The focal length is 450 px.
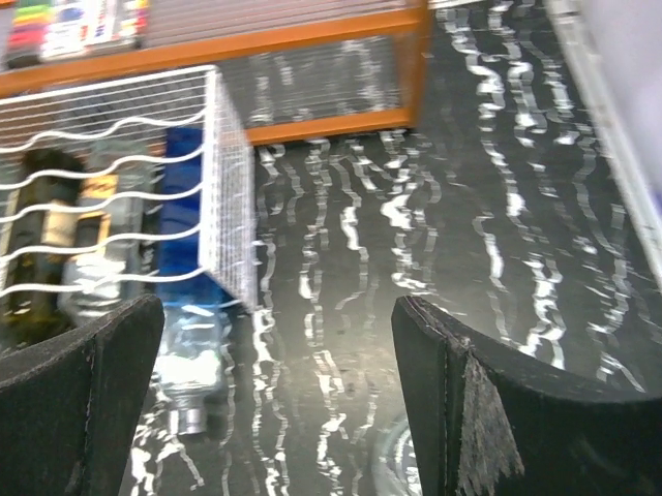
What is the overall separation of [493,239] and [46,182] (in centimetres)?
48.2

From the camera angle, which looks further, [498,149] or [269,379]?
[498,149]

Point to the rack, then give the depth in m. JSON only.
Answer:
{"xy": [230, 186], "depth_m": 0.423}

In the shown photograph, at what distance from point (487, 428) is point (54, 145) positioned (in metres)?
0.526

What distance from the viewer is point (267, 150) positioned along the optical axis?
0.546 meters

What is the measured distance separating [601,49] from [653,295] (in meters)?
0.324

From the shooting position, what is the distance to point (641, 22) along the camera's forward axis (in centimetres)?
50.7

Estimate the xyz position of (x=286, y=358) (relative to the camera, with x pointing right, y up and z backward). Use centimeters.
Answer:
(-4.6, -11.2, -45.2)

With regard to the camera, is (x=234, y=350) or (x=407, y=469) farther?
(x=234, y=350)

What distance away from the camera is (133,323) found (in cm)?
12.0

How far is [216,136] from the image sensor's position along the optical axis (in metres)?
0.401

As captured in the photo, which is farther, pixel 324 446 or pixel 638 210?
pixel 638 210

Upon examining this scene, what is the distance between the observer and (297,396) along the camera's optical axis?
1.434 ft

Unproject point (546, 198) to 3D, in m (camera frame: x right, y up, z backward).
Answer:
(0.229, 0.052, -0.492)

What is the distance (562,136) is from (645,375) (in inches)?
10.26

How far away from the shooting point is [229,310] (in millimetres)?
475

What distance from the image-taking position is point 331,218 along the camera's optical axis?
505mm

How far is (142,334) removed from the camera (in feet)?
0.418
